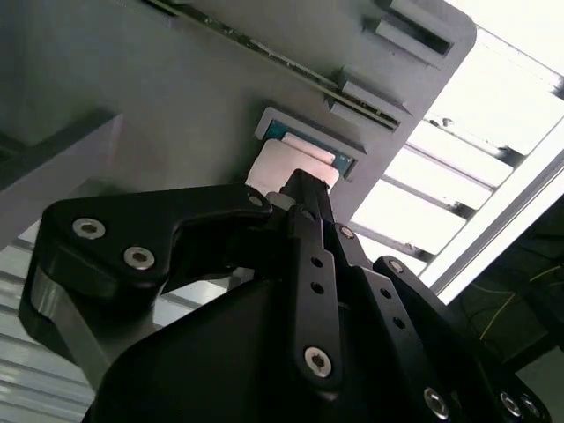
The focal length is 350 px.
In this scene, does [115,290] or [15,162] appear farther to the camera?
[15,162]

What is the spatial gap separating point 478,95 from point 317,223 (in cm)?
12.4

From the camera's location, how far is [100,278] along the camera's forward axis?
0.215 ft

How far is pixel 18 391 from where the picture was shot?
1.129ft

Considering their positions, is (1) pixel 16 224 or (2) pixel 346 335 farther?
(1) pixel 16 224

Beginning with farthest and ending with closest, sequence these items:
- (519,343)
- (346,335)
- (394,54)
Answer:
(519,343)
(394,54)
(346,335)

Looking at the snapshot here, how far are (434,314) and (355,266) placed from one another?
0.026m

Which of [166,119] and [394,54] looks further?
[166,119]

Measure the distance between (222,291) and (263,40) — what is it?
0.171 m

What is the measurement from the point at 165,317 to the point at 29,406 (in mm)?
224

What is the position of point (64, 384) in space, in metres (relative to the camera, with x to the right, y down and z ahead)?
(-0.210, 0.170, 0.335)

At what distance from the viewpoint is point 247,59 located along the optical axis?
0.554 feet

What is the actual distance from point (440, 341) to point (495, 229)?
6.17 inches

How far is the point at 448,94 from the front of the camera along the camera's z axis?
17.9cm

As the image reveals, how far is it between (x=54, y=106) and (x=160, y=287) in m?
0.167

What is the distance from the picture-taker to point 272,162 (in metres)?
0.180

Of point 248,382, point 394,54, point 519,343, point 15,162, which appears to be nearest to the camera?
point 248,382

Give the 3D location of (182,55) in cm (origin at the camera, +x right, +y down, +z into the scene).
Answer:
(-4.8, -7.5, 16.9)

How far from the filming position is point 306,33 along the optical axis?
0.161 m

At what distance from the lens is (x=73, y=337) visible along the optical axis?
0.224 ft

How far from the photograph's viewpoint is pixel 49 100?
0.185 metres

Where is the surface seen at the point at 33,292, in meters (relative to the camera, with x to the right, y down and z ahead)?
(-0.054, 0.018, 0.076)

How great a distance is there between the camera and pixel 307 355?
6.3cm
